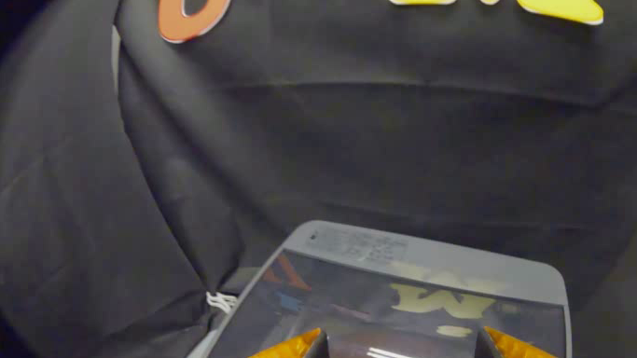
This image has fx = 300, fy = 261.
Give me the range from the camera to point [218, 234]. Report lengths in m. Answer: 0.926
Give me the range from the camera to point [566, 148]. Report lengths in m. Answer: 0.417
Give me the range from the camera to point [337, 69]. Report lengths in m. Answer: 0.534
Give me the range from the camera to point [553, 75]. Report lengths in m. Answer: 0.366
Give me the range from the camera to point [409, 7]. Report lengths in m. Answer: 0.419
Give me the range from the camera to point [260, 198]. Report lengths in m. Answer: 0.793
